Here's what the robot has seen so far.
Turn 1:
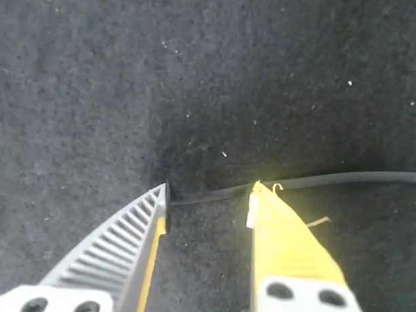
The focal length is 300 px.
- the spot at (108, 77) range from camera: 104 mm
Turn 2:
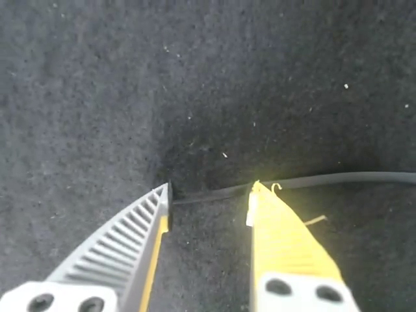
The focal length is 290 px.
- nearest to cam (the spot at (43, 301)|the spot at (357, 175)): The spot at (43, 301)
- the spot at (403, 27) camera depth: 101 mm
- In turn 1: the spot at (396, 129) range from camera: 115 mm
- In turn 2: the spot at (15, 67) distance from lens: 103 mm
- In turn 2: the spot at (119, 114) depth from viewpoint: 110 mm
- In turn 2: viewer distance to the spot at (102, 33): 100 mm
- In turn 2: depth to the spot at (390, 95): 108 mm
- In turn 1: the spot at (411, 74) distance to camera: 108 mm
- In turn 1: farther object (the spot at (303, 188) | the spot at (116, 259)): The spot at (303, 188)
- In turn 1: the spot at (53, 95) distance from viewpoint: 106 mm
